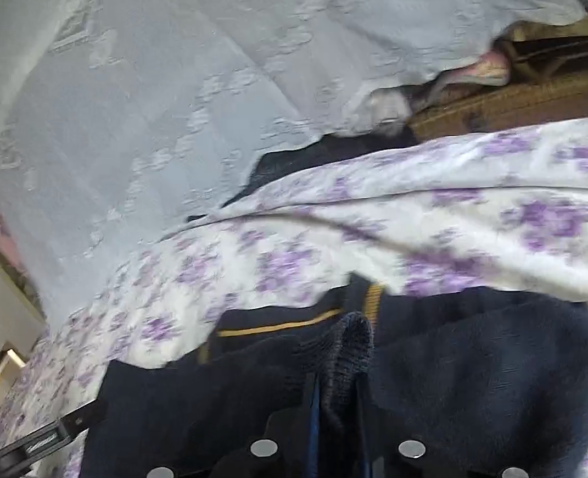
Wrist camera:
The spot at pixel (548, 250) appears at a camera distance of 15.3 centimetres.
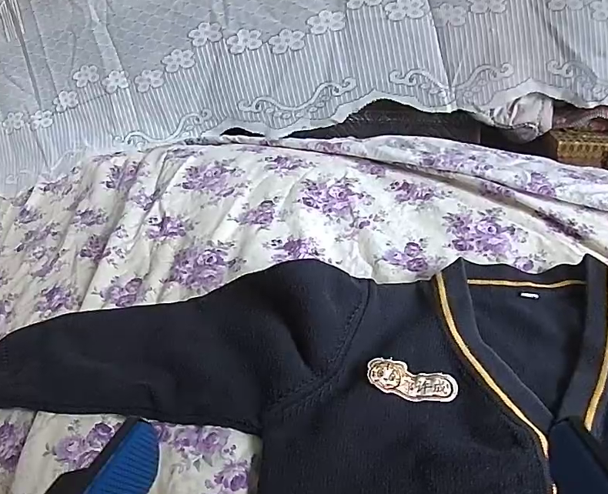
The spot at pixel (225, 102) appears at a camera distance of 68.4 centimetres.
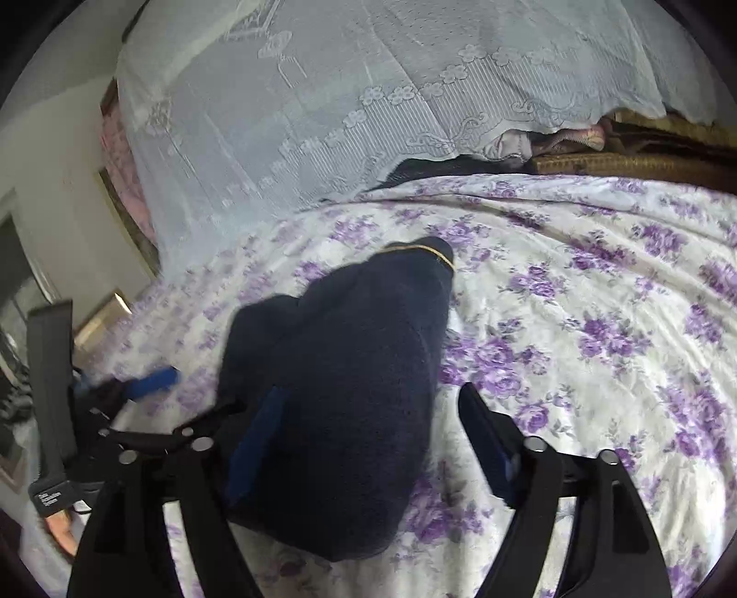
The spot at pixel (221, 445) appears at a camera distance of 7.0 centimetres.
